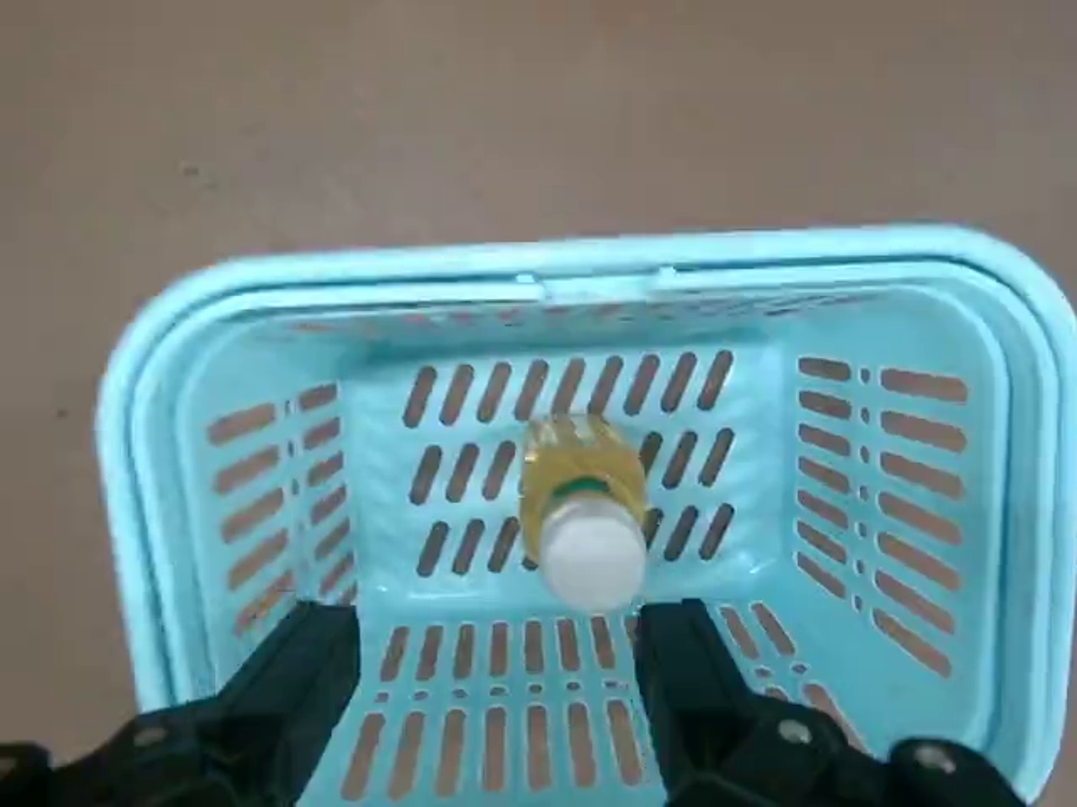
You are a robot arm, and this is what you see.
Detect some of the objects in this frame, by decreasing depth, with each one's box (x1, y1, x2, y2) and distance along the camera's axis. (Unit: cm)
light blue plastic basket: [98, 227, 1077, 807]; 31.8 cm
yellow bottle: [520, 415, 648, 612]; 25.6 cm

